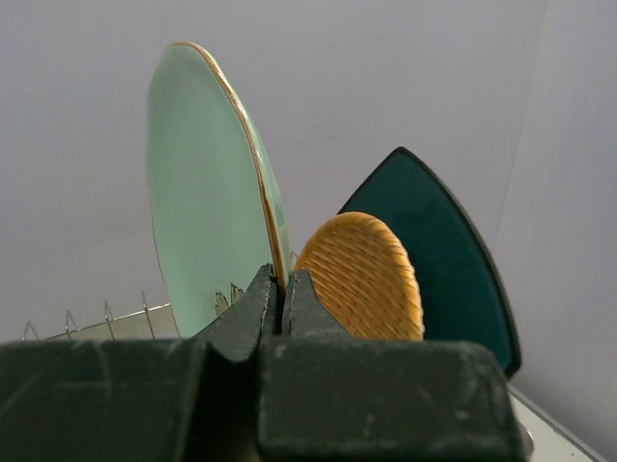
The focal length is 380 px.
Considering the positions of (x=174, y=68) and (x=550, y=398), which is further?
(x=550, y=398)

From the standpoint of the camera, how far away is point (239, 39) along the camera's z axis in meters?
0.38

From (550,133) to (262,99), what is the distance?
438 mm

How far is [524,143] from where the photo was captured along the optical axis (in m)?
0.61

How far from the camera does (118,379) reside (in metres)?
0.03

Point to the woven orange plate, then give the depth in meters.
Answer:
(365, 279), 0.269 meters

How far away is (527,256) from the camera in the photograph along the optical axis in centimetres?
65.0

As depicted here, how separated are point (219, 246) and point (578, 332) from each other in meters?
0.64

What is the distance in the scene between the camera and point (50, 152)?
1.105 ft

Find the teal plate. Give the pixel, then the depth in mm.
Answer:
[449, 256], 241 mm

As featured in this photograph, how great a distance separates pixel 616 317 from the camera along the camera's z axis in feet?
1.80

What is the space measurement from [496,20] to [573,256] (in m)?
0.36

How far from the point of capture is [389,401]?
0.101 feet

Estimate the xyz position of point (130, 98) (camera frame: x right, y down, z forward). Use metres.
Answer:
(-0.167, -0.124, 0.352)

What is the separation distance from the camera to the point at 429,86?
19.94 inches

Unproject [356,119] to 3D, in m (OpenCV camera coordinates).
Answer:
(0.060, -0.139, 0.476)

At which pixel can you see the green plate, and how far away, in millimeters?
[202, 192], 203 millimeters

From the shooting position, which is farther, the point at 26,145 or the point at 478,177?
the point at 478,177

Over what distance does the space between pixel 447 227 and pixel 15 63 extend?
36.0 centimetres

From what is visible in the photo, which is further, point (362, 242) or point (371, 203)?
point (371, 203)
